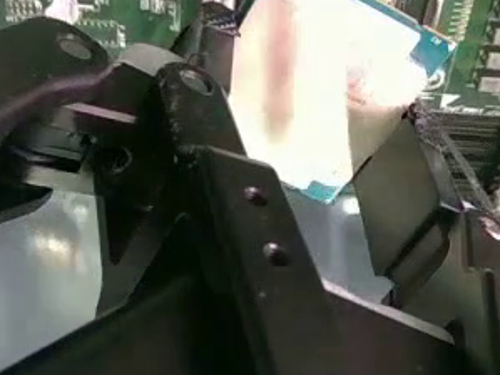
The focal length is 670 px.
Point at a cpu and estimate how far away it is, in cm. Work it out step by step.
Pixel: (326, 74)
Edge pixels: (234, 37), (386, 122)
Span in the image = sqrt((386 - 234)^2 + (122 - 37)^2) = 174 px
Real span: about 3.9 cm
Distance = focal length * real span / span in the image = 670 * 3.9 / 174 = 15.0 cm
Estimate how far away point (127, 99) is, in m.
0.109
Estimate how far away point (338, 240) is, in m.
0.281
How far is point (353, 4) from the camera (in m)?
0.135
